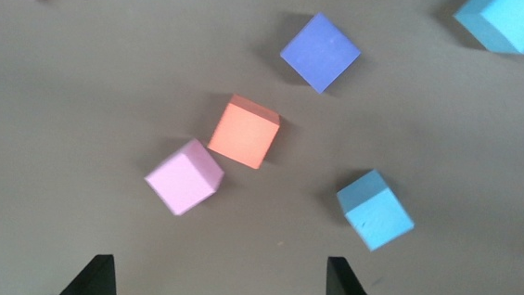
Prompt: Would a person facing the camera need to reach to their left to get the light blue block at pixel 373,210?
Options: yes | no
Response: yes

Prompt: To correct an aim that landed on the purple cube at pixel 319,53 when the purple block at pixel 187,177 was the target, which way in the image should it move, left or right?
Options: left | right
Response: left

